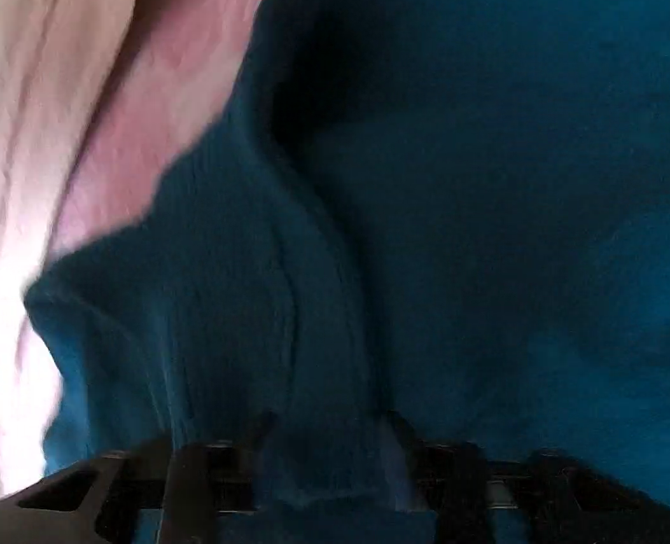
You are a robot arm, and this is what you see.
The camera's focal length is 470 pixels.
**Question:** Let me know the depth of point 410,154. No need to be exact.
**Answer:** 14 centimetres

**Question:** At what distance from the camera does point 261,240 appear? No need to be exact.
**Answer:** 16 centimetres

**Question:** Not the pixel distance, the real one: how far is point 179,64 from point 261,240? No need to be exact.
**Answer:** 19 centimetres

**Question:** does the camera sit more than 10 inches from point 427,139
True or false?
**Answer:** false

